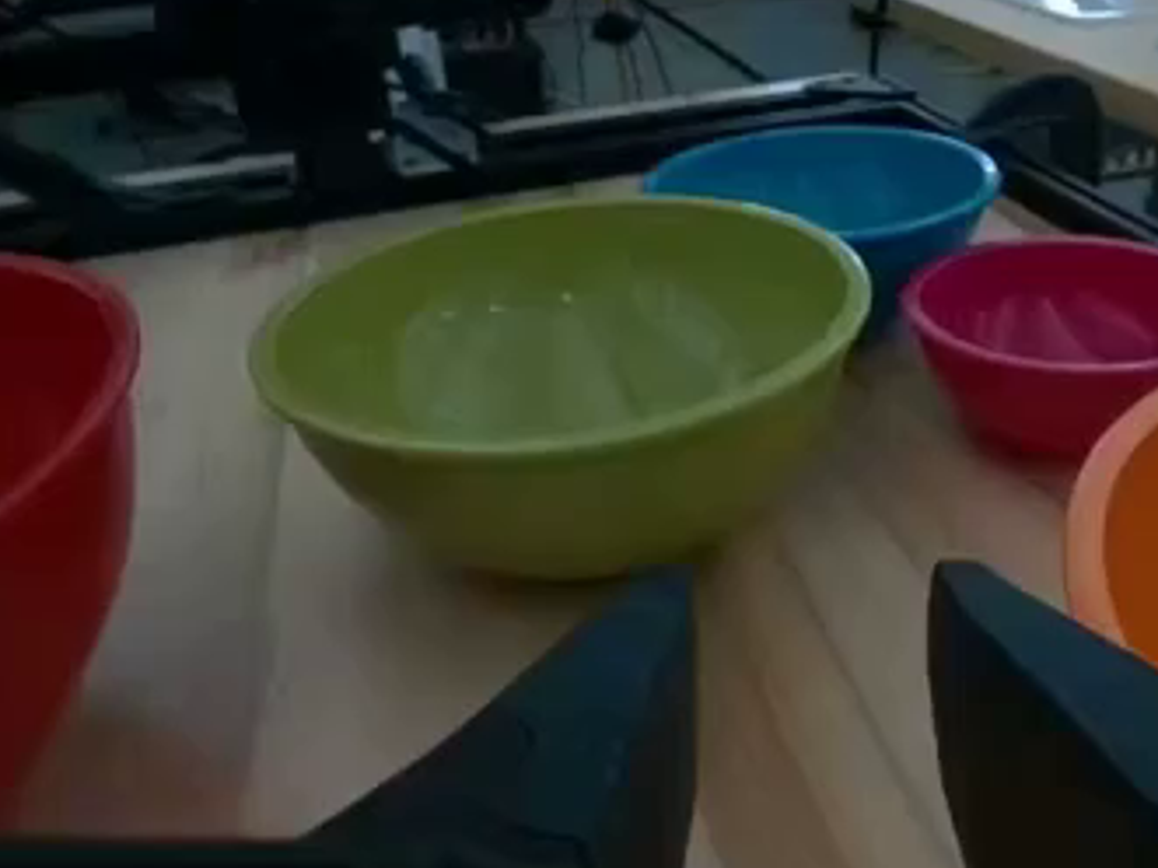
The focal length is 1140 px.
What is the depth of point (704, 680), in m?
0.316
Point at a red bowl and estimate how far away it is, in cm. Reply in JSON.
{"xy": [1061, 323], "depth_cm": 43.4}
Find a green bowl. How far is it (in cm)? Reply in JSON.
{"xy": [551, 379], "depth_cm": 43.2}
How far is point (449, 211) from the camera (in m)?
0.693
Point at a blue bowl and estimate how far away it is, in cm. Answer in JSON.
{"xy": [890, 183], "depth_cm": 53.5}
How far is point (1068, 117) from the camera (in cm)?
67.9
